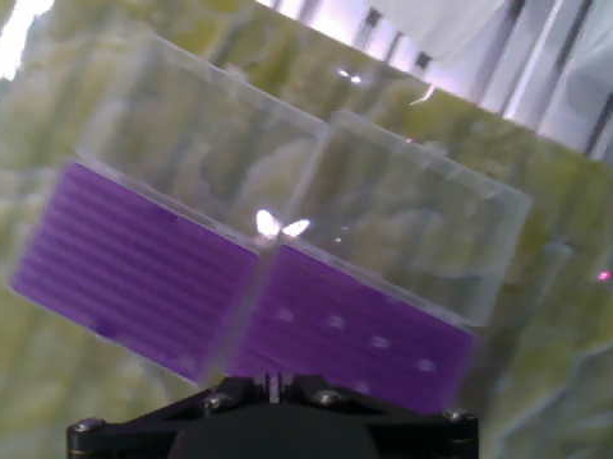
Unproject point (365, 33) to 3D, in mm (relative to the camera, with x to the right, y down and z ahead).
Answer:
(38, -127, 374)

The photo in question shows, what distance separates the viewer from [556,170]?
1.216 ft

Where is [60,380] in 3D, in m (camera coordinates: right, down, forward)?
(-0.156, 0.096, 0.363)

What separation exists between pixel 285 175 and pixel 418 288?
0.110 m

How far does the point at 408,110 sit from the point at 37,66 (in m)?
0.242

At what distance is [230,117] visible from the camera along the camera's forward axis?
37.0cm

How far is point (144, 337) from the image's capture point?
1.072 feet

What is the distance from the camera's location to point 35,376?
364 mm

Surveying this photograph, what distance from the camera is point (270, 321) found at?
0.323 metres

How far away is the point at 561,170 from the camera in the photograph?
1.217 ft

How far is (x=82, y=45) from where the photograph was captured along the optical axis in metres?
0.371

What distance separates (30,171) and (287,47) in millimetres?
185

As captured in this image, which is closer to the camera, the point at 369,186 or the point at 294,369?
the point at 294,369

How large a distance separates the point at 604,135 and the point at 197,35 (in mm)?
267

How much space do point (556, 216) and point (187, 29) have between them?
0.263 m

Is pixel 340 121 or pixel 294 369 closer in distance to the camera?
pixel 294 369

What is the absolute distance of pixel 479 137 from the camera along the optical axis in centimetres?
37.1

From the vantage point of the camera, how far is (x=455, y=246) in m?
0.366

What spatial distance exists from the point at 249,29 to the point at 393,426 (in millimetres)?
308

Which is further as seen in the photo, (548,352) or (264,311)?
(548,352)

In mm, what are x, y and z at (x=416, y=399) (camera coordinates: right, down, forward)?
(61, 94, 322)
